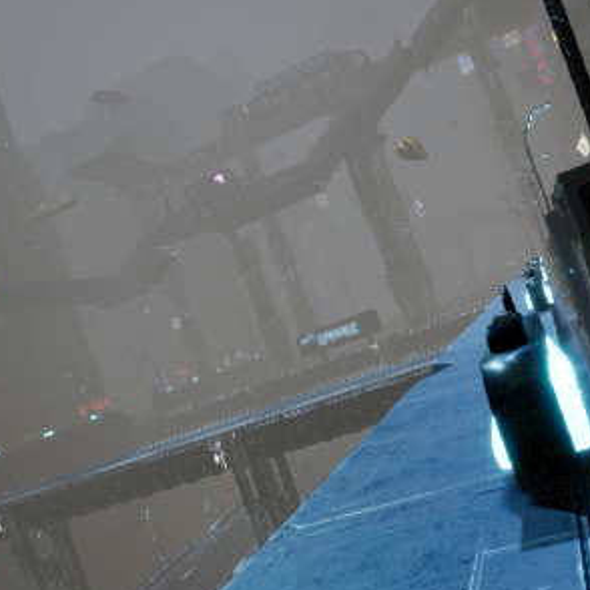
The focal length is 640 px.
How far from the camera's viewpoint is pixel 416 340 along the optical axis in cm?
5552

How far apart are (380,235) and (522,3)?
26.5 metres

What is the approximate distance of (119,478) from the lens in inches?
1221

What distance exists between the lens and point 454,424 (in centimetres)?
319

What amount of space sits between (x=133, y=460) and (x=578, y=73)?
2816 centimetres

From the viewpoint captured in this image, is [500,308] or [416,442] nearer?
[416,442]

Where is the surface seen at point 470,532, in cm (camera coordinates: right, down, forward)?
(50, 68, 176)

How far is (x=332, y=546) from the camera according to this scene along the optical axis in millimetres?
2091

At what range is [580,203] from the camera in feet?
15.5

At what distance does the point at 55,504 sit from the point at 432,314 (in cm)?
5137

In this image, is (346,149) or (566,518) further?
(346,149)

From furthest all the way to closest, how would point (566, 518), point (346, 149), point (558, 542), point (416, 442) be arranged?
1. point (346, 149)
2. point (416, 442)
3. point (566, 518)
4. point (558, 542)

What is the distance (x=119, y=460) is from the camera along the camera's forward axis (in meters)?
32.5

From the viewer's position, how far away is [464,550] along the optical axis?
5.44 feet

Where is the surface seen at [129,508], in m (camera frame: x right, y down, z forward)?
(-14.78, 19.71, 60.23)

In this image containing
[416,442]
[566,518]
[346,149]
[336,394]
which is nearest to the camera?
[566,518]

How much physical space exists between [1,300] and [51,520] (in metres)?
29.7

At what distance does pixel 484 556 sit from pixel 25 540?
122ft

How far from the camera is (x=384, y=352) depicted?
2248 inches

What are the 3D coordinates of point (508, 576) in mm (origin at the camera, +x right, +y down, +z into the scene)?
(499, 655, 1423)

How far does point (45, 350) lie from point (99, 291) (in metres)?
10.9

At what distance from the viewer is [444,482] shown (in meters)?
2.31
